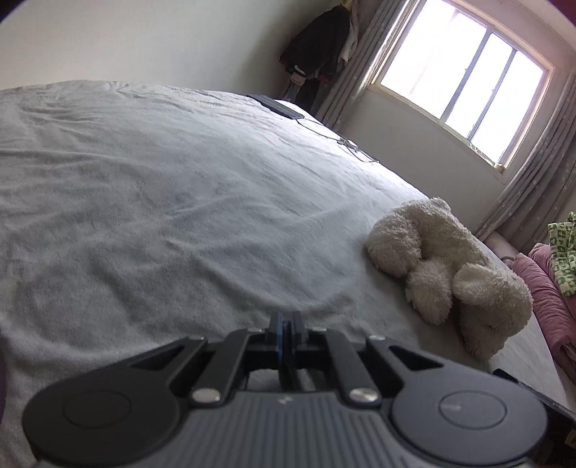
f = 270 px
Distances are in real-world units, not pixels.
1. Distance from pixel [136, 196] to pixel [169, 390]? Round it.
0.2m
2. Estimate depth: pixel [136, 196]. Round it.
0.2m
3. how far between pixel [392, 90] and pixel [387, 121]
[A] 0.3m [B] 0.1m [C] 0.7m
A
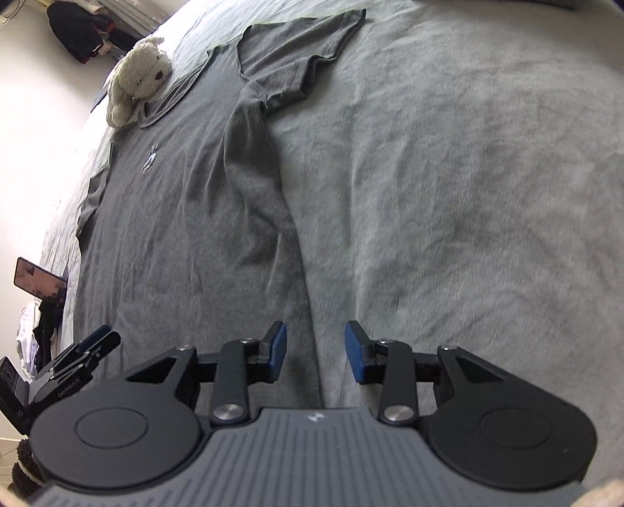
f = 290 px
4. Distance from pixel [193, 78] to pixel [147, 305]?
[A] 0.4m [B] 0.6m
A
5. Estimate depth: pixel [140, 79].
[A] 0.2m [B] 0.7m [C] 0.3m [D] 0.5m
D
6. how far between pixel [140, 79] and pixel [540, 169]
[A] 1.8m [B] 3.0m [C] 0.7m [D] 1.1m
C
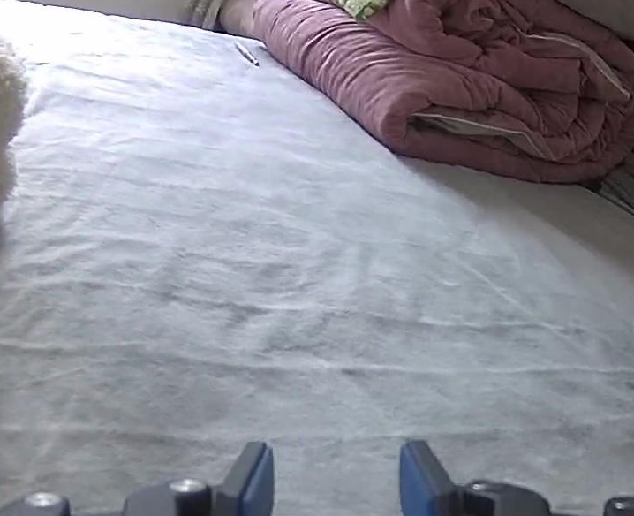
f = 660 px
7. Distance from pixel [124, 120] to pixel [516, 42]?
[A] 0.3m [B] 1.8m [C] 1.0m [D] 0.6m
D
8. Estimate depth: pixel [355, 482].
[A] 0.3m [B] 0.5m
A
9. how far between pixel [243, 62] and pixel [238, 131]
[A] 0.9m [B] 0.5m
B
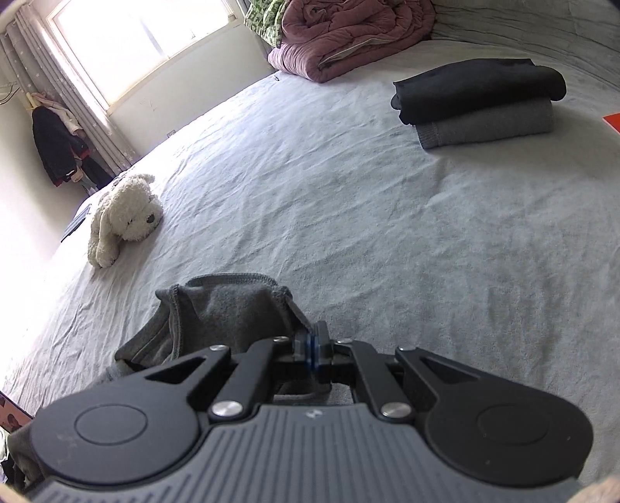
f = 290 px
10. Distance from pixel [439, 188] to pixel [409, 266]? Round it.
0.1m
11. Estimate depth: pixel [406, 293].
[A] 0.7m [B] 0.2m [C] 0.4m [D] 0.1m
B
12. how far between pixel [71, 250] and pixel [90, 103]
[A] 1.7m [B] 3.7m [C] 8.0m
A
